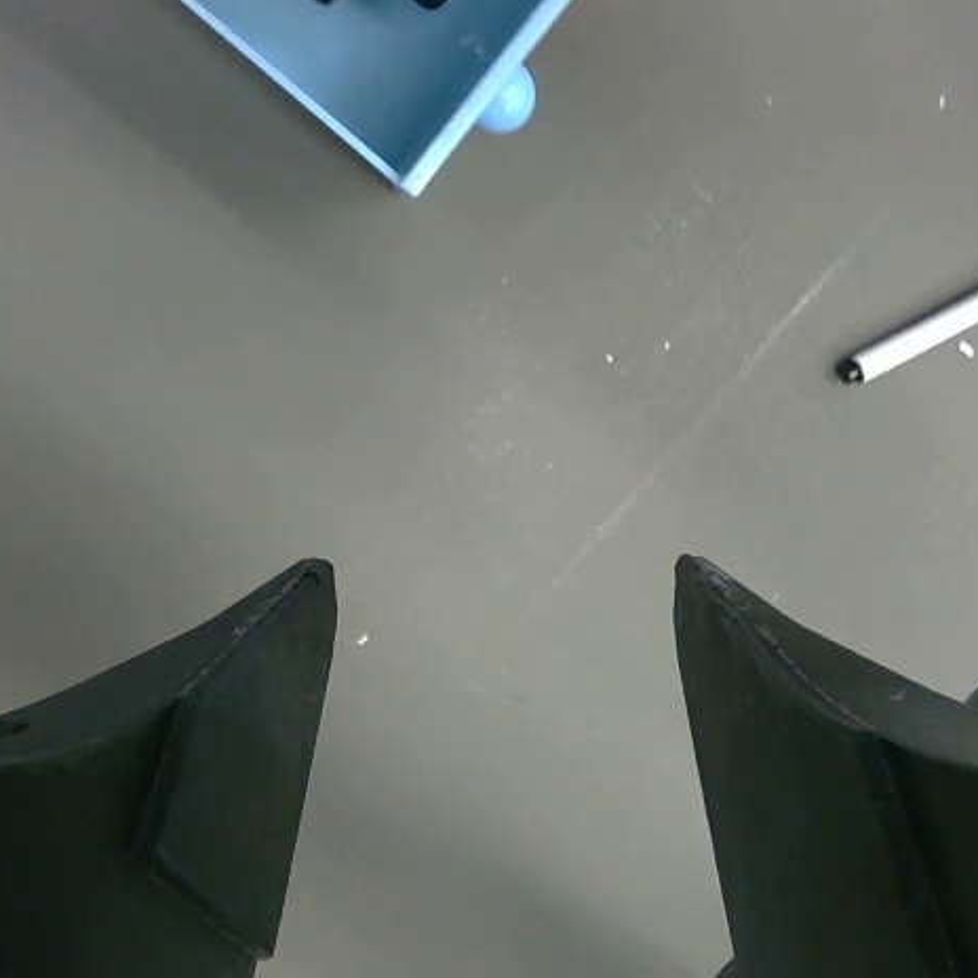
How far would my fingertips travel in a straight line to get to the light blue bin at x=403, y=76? about 17.1 centimeters
